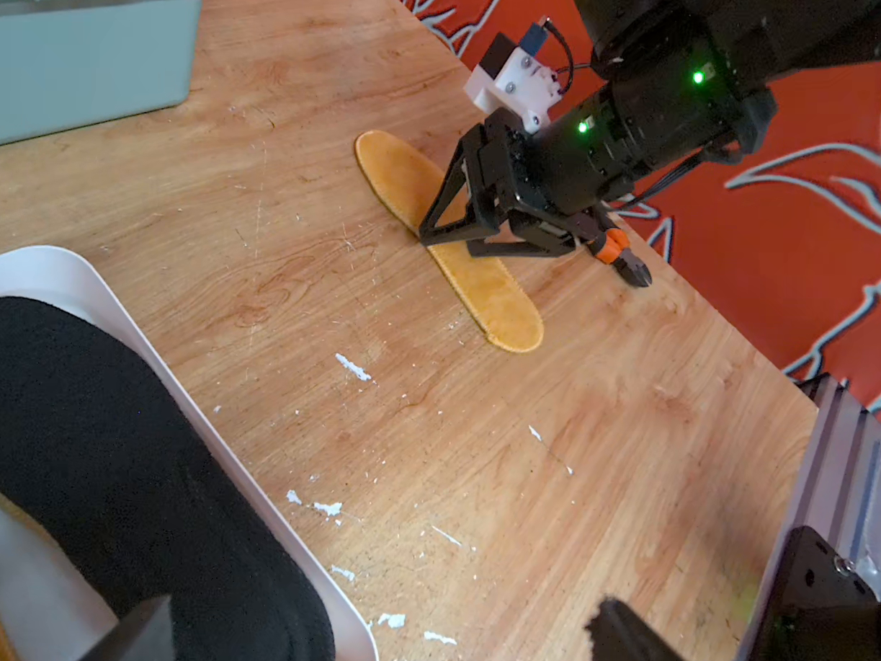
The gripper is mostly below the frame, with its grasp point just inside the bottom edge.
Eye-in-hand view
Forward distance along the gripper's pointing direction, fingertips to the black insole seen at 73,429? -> 12.1 cm more.
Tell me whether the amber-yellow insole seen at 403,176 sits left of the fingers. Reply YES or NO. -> NO.
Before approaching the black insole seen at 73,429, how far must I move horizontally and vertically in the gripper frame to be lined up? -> To line the gripper up with the black insole seen at 73,429 in its own frame, it should move 13.9 cm left and 4.4 cm down.
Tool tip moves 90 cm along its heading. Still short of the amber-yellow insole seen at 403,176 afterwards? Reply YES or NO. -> NO.
